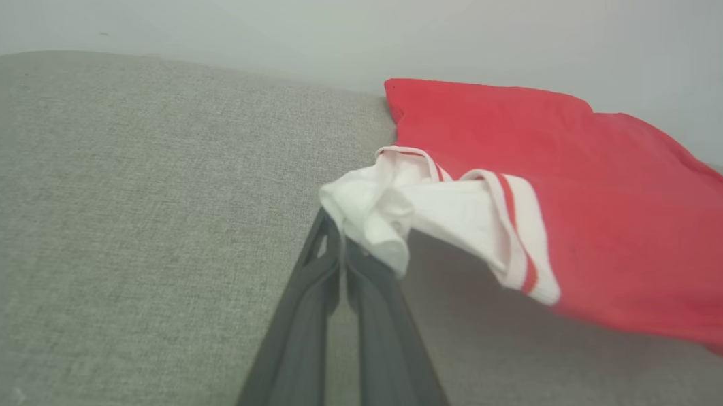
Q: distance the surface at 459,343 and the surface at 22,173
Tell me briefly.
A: They're about 245 mm apart.
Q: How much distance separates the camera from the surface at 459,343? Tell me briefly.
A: The depth is 156 mm.
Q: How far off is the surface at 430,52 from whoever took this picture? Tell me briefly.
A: Depth: 437 mm.
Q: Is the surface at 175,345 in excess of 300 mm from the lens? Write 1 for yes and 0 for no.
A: 0
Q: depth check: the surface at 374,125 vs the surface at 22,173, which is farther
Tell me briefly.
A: The surface at 374,125 is farther.
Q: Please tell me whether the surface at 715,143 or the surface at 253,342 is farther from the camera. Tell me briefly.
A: The surface at 715,143 is further.
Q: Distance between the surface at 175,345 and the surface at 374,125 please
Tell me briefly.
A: Around 199 mm.
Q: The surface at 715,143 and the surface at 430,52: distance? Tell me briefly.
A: Estimated: 549 mm.
